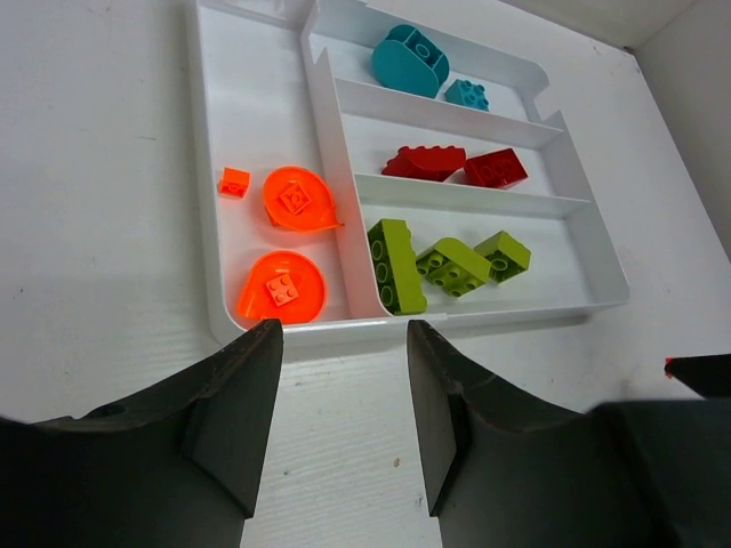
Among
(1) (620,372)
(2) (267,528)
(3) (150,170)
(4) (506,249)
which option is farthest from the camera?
(1) (620,372)

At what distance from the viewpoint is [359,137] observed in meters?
0.35

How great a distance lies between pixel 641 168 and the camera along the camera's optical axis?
56.6 cm

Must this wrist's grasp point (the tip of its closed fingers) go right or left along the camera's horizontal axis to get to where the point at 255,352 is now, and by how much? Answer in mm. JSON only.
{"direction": "left", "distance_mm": 23}

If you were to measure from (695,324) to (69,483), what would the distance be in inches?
23.49

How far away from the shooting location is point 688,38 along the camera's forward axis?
0.67 metres

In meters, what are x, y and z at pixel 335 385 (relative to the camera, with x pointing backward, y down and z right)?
(-0.273, 0.064, -0.020)

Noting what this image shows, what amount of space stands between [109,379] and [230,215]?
4.54 inches

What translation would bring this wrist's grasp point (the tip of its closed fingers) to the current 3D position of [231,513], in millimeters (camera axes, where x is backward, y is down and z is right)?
(56, 33, -23)

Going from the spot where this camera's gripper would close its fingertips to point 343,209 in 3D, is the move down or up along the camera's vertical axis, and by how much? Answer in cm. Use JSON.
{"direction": "up", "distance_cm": 6.3}

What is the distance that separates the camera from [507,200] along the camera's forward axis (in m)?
0.38

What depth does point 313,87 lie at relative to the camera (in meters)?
0.34

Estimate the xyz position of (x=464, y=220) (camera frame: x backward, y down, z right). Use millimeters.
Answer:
(-371, -49, 80)

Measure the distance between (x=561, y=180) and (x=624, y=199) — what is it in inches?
5.02

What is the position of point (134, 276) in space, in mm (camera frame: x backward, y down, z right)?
(-241, -2, -127)

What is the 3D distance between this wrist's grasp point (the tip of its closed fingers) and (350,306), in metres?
0.14

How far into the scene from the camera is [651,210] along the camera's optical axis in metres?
0.54

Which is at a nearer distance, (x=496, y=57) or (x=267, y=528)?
(x=267, y=528)

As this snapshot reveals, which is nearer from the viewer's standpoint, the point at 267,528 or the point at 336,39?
the point at 267,528

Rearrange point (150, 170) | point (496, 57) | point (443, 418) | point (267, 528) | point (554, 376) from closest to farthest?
point (443, 418)
point (267, 528)
point (150, 170)
point (554, 376)
point (496, 57)

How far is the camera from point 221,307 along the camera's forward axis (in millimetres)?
219

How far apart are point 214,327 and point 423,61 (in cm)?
26.8

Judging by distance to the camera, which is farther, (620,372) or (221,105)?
(620,372)

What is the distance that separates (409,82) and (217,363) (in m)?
0.33

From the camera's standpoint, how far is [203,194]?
0.26 metres

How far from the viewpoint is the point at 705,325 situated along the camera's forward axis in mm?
502

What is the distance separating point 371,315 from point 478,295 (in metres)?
0.12
